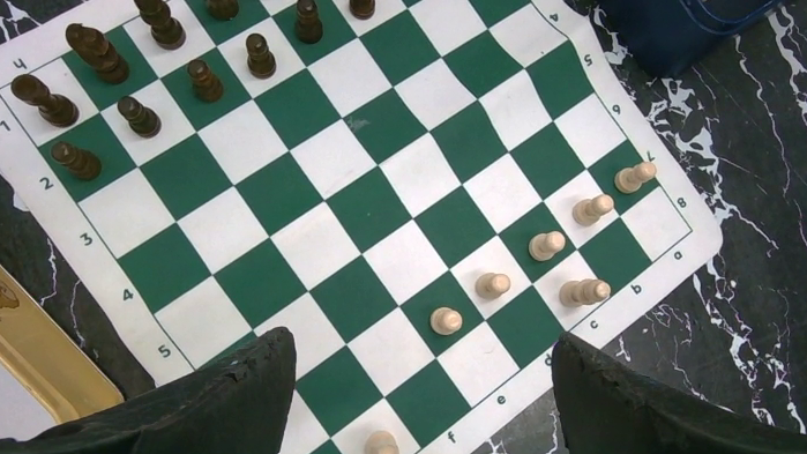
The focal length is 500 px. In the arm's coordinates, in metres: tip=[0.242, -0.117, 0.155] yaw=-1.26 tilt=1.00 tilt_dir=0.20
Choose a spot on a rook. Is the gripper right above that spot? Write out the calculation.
Rook: at (55, 109)
Where the gripper would land: (383, 339)
Gap right in the image ≈ -0.175 m
Gap up in the image ≈ 0.118 m
Image right, in the arm's axes = (cos(yaw), sin(yaw)) = (cos(-1.26), sin(-1.26)) = (0.306, -0.952)
Image up, in the arm's axes = (-sin(yaw), cos(yaw)) = (0.952, 0.306)
Move = gap right × image right + gap up × image up = -0.175 × (0.306, -0.952) + 0.118 × (0.952, 0.306) = (0.059, 0.203) m
Goal = tip + move = (0.242, -0.117) + (0.059, 0.203) = (0.301, 0.086) m
Distance to move = √(0.059² + 0.203²) = 0.211 m
Lined up (within 0.02 m)? 0.211 ≥ 0.02, so no
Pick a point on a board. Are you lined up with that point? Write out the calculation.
Board: at (324, 196)
Where the gripper would land: (383, 339)
Gap right in the image ≈ -0.036 m
Gap up in the image ≈ 0.081 m
Image right, in the arm's axes = (cos(yaw), sin(yaw)) = (cos(-1.26), sin(-1.26)) = (0.306, -0.952)
Image up, in the arm's axes = (-sin(yaw), cos(yaw)) = (0.952, 0.306)
Move = gap right × image right + gap up × image up = -0.036 × (0.306, -0.952) + 0.081 × (0.952, 0.306) = (0.066, 0.059) m
Goal = tip + move = (0.242, -0.117) + (0.066, 0.059) = (0.308, -0.058) m
Distance to move = √(0.066² + 0.059²) = 0.089 m
Lined up (within 0.02 m)? 0.089 ≥ 0.02, so no
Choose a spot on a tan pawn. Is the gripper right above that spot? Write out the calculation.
Tan pawn: at (634, 176)
Where the gripper would land: (383, 339)
Gap right in the image ≈ 0.148 m
Gap up in the image ≈ 0.098 m
Image right, in the arm's axes = (cos(yaw), sin(yaw)) = (cos(-1.26), sin(-1.26)) = (0.306, -0.952)
Image up, in the arm's axes = (-sin(yaw), cos(yaw)) = (0.952, 0.306)
Move = gap right × image right + gap up × image up = 0.148 × (0.306, -0.952) + 0.098 × (0.952, 0.306) = (0.139, -0.111) m
Goal = tip + move = (0.242, -0.117) + (0.139, -0.111) = (0.381, -0.228) m
Distance to move = √(0.139² + (-0.111)²) = 0.178 m
Lined up (within 0.02 m)? 0.178 ≥ 0.02, so no
